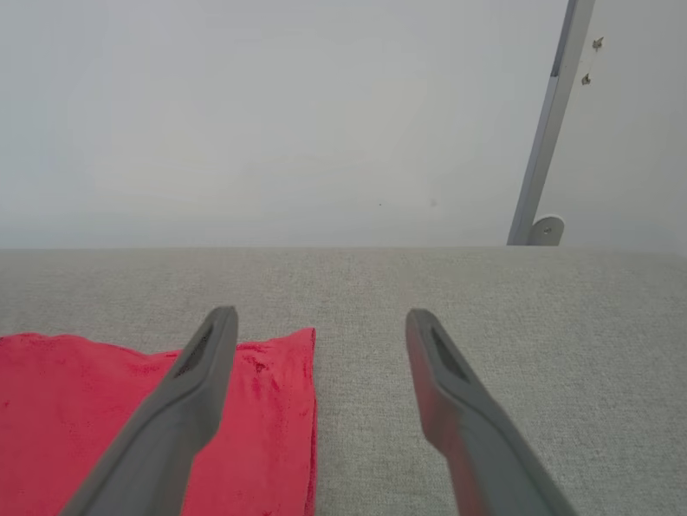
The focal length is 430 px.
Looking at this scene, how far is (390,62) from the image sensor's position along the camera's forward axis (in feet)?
1.45

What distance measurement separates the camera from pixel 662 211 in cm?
58.8

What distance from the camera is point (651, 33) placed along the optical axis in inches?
18.08

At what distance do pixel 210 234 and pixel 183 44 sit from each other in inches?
8.94

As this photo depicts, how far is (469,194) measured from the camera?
1.747 feet

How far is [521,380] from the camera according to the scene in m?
0.25

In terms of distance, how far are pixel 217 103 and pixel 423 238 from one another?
11.81 inches

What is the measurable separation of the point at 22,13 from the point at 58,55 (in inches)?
1.86

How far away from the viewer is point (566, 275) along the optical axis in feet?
1.09

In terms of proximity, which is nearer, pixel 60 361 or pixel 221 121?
pixel 60 361

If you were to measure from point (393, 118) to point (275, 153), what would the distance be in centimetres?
14.0

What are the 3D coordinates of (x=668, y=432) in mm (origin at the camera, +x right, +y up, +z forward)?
(166, -89, 227)

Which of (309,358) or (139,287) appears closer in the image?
(309,358)

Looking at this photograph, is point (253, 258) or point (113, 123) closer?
point (253, 258)

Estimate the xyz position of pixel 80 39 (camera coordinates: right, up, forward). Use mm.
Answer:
(-268, 223, 405)

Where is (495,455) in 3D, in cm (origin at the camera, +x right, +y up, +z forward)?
(2.4, -3.1, 6.9)

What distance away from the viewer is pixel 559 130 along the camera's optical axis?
0.51 m

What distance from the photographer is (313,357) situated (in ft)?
0.81

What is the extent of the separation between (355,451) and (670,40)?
541 mm

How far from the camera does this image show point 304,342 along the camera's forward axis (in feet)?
0.83

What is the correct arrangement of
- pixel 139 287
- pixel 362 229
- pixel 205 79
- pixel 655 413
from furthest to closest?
pixel 362 229
pixel 205 79
pixel 139 287
pixel 655 413

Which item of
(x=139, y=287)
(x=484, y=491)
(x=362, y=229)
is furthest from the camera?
(x=362, y=229)

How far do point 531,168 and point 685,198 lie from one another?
0.751 feet
